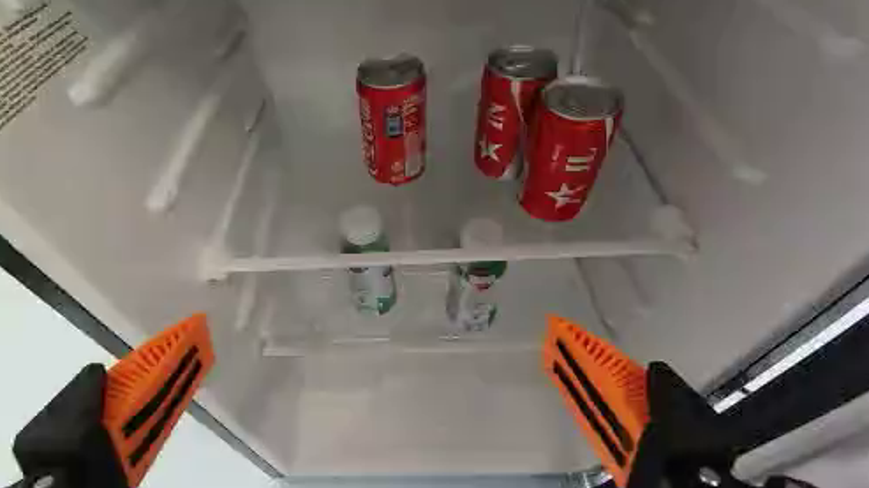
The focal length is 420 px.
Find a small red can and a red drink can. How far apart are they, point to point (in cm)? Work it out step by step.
Small red can: pixel (390, 85), depth ≈ 32.5 cm
Red drink can: pixel (520, 69), depth ≈ 32.4 cm
Offset in the image plane ≈ 10.1 cm
Depth offset = 32.5 − 32.4 = 0.1 cm
Distance = √(offset in the image plane² + depth offset²) = √(10.1² + 0.1²) = 10.1 cm
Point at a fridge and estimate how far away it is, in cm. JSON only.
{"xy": [92, 16], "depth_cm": 23.5}
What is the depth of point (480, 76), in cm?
50.5
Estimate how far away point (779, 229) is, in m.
0.252
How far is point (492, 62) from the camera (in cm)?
33.4
